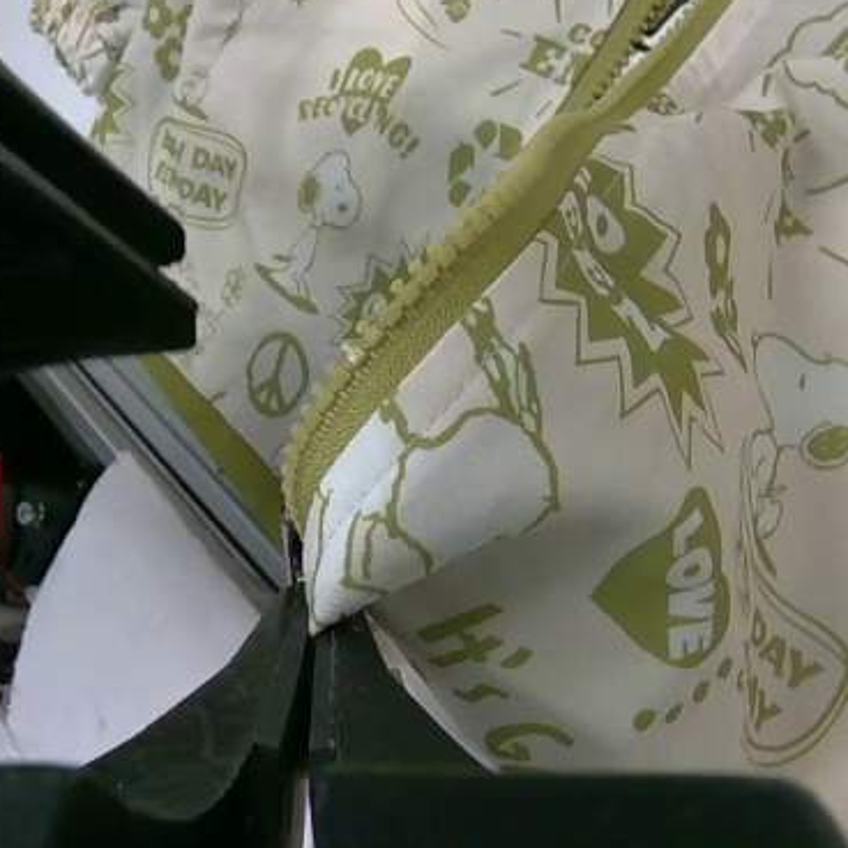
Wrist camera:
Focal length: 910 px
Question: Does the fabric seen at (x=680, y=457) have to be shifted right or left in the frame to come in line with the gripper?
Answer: left

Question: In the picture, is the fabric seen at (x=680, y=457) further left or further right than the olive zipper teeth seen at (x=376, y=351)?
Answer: right

